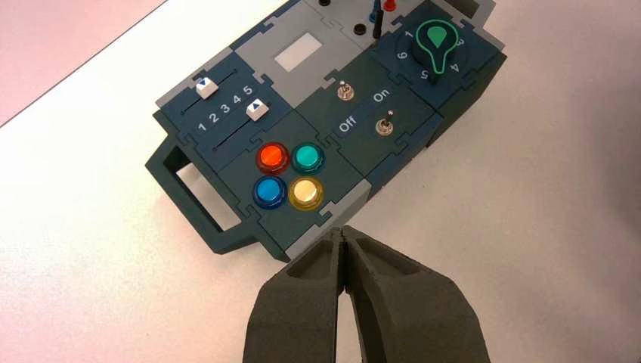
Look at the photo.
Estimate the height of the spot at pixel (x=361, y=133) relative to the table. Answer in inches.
Measured up from the table, the spot at pixel (x=361, y=133) is at 3.4 in.

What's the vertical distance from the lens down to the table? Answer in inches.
The lens's height over the table is 15.0 in.

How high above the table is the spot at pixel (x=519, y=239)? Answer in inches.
Relative to the table, the height of the spot at pixel (x=519, y=239) is 0.0 in.

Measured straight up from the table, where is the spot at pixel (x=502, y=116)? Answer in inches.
The spot at pixel (x=502, y=116) is 0.0 in above the table.

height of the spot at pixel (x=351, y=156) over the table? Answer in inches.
Relative to the table, the height of the spot at pixel (x=351, y=156) is 3.4 in.

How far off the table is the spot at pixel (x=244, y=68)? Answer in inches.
Relative to the table, the height of the spot at pixel (x=244, y=68) is 3.3 in.

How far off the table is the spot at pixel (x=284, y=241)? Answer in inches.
Measured up from the table, the spot at pixel (x=284, y=241) is at 3.4 in.

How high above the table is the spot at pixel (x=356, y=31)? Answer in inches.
Measured up from the table, the spot at pixel (x=356, y=31) is at 3.4 in.

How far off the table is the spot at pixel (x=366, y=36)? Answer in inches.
Measured up from the table, the spot at pixel (x=366, y=36) is at 3.4 in.

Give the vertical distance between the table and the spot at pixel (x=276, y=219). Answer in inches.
Measured up from the table, the spot at pixel (x=276, y=219) is at 3.4 in.

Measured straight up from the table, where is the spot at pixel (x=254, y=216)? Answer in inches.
The spot at pixel (x=254, y=216) is 3.4 in above the table.

